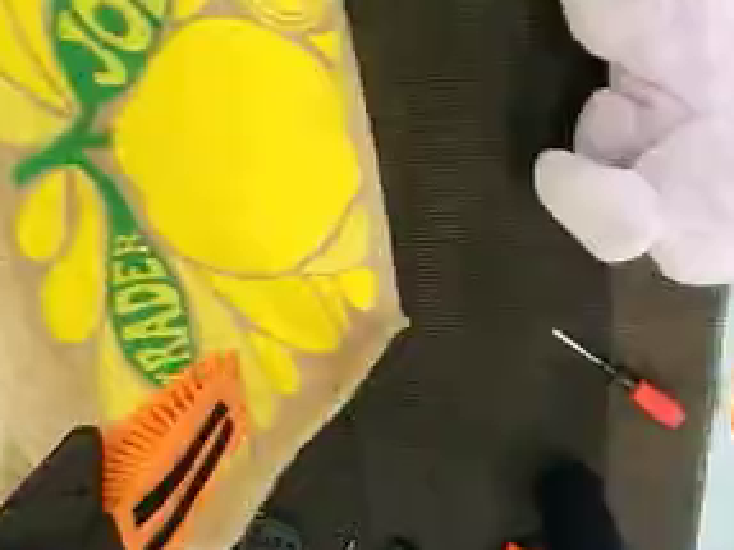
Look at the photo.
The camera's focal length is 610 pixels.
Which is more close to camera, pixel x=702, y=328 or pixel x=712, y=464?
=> Going with pixel x=702, y=328.
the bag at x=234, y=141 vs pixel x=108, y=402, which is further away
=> I think the bag at x=234, y=141.
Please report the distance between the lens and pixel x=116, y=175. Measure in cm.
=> About 34.8 centimeters from the camera.
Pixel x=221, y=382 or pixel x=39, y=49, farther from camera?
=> That would be pixel x=39, y=49.
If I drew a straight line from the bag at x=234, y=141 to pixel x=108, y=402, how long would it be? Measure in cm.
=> Just about 16.9 centimeters.
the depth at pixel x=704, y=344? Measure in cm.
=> It's 56.7 centimeters away.
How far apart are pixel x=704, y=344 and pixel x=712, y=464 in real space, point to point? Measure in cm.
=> Estimated: 104.7 centimeters.
